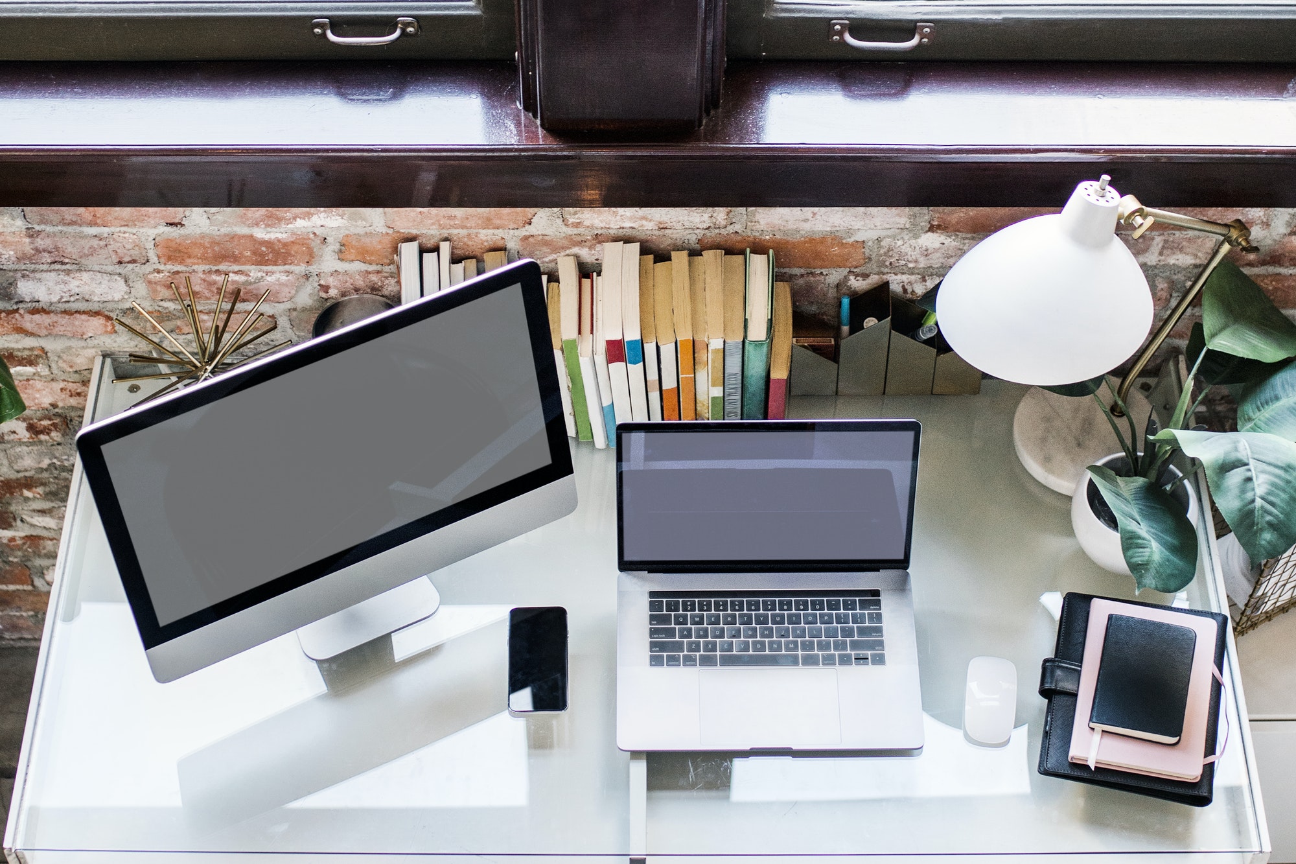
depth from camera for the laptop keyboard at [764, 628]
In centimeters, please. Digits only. 199.8
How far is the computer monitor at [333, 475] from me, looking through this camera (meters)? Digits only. 1.841
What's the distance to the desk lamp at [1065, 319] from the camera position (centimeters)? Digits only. 169.6
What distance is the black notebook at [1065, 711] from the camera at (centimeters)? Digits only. 193.7
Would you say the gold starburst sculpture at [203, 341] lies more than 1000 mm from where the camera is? yes
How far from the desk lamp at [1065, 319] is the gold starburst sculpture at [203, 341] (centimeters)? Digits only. 112.1
